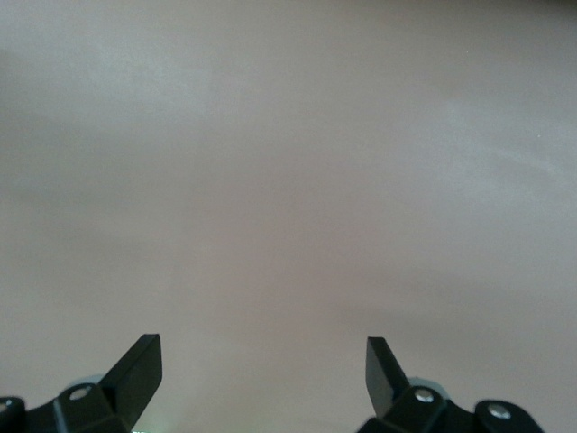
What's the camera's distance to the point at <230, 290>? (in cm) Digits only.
56.9
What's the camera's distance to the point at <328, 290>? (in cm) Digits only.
56.5
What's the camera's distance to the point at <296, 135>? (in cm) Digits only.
53.4
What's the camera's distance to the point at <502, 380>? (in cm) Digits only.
57.6
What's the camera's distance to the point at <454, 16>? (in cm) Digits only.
50.4
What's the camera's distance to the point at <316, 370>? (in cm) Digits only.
58.3
